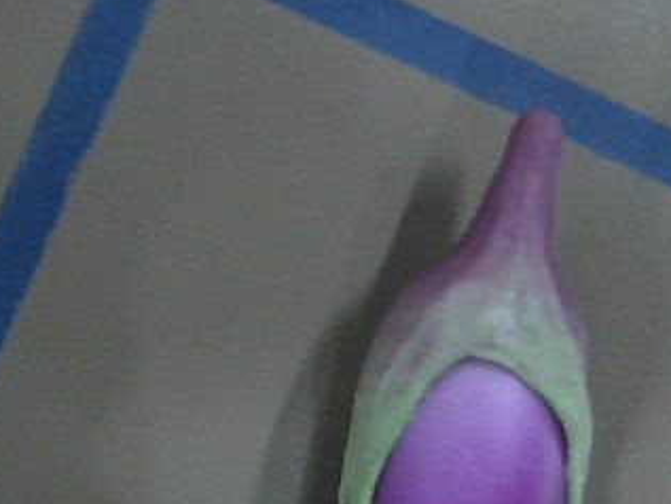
Operator: What is the distance between the camera and the point at <339, 121>?
Robot: 17.4 centimeters
Operator: By how much does the camera's distance to the point at <157, 483> exceed its distance to the point at <434, 303>?
Robot: 2.9 centimeters
Operator: From this vantage point, how far off is the point at <221, 471>?
Robot: 17.8 centimeters
Operator: Give me the direct distance from the point at <157, 483> to the point at <180, 126>.
Robot: 6.4 centimeters
Operator: Compute the depth of the point at <394, 75> in camera coordinates.
Robot: 17.4 centimeters
Operator: I want to know how far the point at <564, 214> is from the camera.
Robot: 18.0 centimeters
